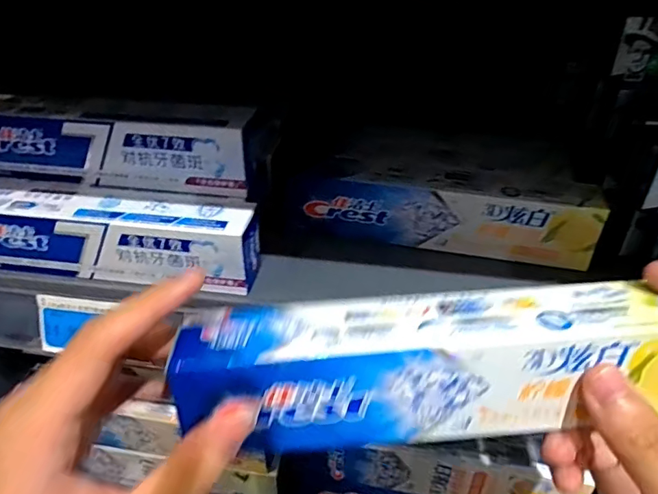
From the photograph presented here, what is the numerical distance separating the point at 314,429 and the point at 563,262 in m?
0.228

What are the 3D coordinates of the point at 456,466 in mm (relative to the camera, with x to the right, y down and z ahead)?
(93, 162, 371)

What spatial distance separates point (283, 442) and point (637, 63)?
1.280 ft

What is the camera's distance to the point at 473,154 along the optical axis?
385 millimetres

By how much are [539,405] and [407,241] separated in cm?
17.4

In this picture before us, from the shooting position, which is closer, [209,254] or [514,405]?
[514,405]

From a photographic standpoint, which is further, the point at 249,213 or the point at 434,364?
the point at 249,213

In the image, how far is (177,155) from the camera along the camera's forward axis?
1.032 ft

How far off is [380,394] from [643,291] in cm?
12.4

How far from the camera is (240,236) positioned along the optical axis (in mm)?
292

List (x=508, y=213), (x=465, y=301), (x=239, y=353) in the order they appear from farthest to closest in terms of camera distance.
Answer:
(x=508, y=213)
(x=465, y=301)
(x=239, y=353)

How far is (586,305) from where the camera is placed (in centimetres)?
21.4

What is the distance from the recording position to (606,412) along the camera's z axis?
195mm

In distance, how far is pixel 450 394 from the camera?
0.202m

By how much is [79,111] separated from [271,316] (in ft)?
0.684

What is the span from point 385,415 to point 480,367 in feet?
0.141

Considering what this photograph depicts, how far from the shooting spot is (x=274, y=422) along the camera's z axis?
0.663 feet

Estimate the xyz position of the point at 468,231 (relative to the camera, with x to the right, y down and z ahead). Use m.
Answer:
(0.097, -0.011, 0.349)

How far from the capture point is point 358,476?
0.393 metres

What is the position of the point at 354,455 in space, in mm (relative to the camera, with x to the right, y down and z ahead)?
(19, 161, 383)

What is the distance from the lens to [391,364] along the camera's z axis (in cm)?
19.5

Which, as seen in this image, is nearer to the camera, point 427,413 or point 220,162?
point 427,413

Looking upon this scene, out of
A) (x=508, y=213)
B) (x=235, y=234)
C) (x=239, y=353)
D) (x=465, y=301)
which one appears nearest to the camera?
(x=239, y=353)
